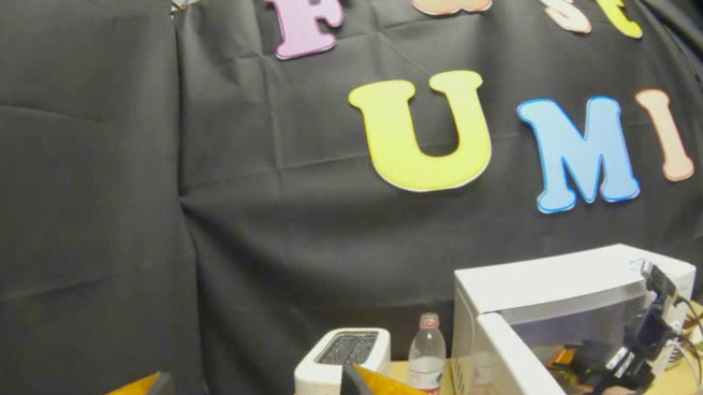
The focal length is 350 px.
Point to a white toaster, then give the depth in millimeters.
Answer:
(330, 382), 439 millimeters

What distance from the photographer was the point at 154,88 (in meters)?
0.802

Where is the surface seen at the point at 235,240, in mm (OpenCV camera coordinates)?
(-288, 124, 816)

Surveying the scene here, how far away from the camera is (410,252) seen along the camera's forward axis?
2.606ft

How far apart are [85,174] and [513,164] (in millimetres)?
989

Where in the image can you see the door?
[532,386]

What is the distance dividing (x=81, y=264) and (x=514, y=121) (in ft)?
3.507

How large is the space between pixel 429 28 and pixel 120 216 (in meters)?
1.002

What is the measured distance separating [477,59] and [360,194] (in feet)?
1.812

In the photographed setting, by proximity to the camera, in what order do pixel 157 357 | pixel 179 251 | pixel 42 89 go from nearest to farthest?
pixel 42 89 < pixel 157 357 < pixel 179 251

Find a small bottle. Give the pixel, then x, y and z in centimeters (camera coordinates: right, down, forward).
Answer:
[426,352], at (14.8, 29.4, 53.5)

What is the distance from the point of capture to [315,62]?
0.920 m

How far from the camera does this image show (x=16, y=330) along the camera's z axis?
0.326 metres

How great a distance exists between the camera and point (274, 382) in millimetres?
791

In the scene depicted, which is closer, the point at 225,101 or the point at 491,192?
the point at 491,192

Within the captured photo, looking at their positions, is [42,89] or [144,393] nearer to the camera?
[144,393]

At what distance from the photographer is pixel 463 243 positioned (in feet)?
2.579

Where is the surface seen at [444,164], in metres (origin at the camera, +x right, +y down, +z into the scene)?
(0.231, -0.090, 0.815)

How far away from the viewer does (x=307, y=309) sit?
0.800 metres

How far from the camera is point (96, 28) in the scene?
2.042 feet
